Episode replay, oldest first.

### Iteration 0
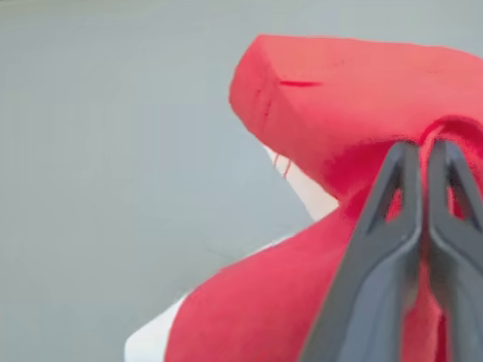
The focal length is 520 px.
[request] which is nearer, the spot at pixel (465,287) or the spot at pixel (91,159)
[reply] The spot at pixel (465,287)
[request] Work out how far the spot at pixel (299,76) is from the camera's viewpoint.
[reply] Around 117 mm
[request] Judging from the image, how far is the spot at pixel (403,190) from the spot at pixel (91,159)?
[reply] Around 425 mm
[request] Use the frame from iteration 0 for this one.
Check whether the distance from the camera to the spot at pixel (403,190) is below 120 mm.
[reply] Yes

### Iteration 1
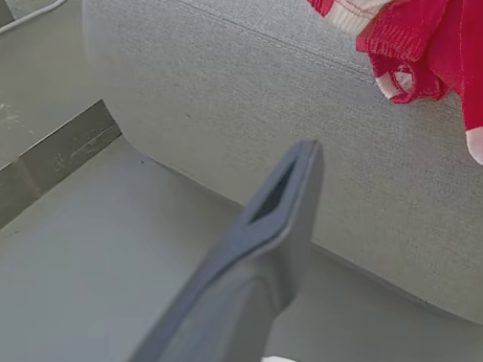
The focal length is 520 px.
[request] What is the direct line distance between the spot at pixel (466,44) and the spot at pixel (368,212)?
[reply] Around 211 mm

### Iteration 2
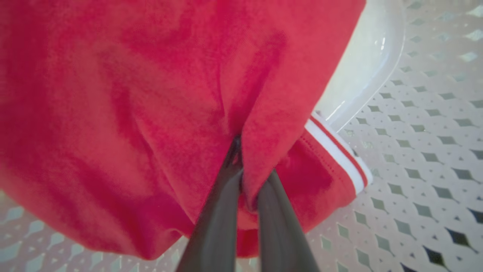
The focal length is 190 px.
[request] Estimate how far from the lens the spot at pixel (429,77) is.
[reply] Around 98 mm

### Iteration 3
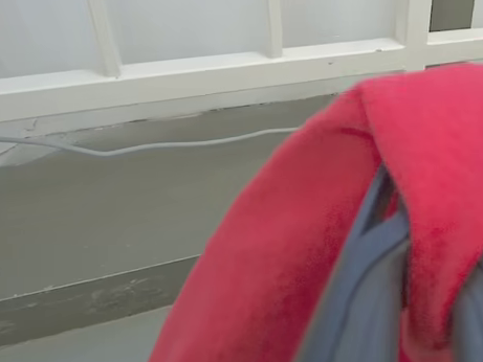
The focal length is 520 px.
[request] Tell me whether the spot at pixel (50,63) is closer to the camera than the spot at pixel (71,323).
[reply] No
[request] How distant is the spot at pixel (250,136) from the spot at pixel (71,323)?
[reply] Around 354 mm
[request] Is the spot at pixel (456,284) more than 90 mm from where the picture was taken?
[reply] No
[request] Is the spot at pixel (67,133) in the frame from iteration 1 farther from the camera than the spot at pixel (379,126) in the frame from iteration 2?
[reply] Yes
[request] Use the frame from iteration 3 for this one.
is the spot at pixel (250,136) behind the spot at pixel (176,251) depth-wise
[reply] Yes

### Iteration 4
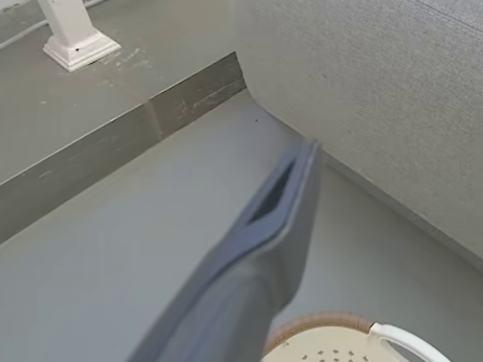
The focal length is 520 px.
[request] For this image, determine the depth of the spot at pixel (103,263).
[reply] Around 648 mm
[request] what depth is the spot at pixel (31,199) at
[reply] Around 675 mm
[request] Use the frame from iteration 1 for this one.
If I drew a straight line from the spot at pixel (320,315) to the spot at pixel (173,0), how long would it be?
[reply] Around 366 mm
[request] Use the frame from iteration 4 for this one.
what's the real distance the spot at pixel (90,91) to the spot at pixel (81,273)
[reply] Around 230 mm
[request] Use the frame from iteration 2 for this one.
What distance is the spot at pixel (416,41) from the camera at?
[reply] Around 104 mm
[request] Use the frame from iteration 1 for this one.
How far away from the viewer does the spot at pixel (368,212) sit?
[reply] Around 423 mm
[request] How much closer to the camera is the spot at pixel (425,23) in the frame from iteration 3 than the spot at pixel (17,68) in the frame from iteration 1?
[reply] 155 mm
